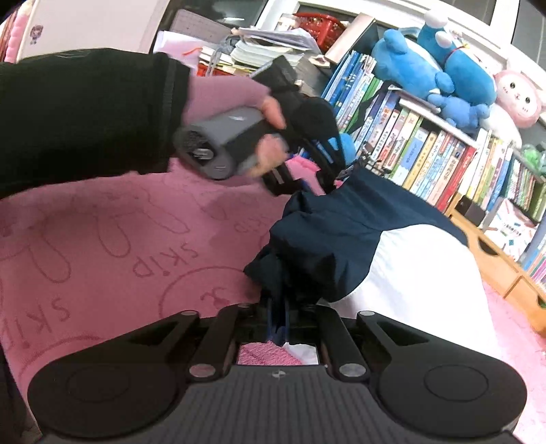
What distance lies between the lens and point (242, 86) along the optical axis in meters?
0.193

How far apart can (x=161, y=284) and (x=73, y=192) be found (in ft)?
0.425

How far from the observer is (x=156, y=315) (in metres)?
0.124

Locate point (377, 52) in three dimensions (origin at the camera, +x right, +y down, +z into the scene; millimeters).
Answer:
(220, -409, 428)

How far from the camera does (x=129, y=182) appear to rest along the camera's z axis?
0.211 meters

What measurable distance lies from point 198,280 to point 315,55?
22.28 inches

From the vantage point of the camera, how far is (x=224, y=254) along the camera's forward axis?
0.189m

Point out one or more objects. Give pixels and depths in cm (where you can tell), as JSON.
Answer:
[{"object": "pink plush toy", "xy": [519, 98]}, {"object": "pink blanket", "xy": [112, 239], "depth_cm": 15.0}, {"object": "black sleeve", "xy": [85, 112]}]

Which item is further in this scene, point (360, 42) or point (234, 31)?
point (234, 31)

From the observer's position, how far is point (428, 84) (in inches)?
16.28

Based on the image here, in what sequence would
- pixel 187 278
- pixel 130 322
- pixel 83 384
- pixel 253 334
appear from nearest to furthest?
pixel 83 384
pixel 253 334
pixel 130 322
pixel 187 278

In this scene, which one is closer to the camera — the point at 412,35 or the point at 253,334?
the point at 253,334

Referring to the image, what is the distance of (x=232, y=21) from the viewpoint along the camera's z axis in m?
0.589

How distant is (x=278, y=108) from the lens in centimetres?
23.2

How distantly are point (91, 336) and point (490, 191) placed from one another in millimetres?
669

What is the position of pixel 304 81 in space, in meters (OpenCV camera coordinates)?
(0.060, -0.352, 0.502)

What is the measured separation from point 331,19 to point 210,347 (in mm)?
683

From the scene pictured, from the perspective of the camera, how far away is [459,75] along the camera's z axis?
356 mm
